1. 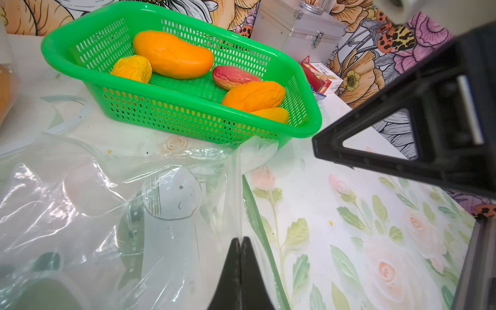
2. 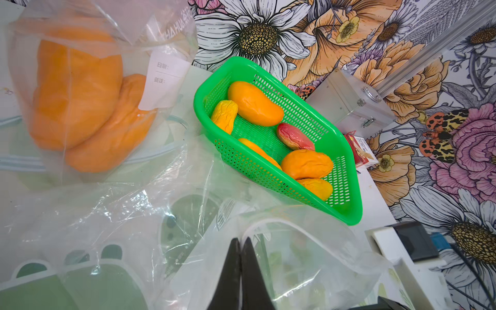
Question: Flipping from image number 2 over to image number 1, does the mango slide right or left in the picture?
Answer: left

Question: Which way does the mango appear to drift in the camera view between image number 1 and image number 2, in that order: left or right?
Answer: right

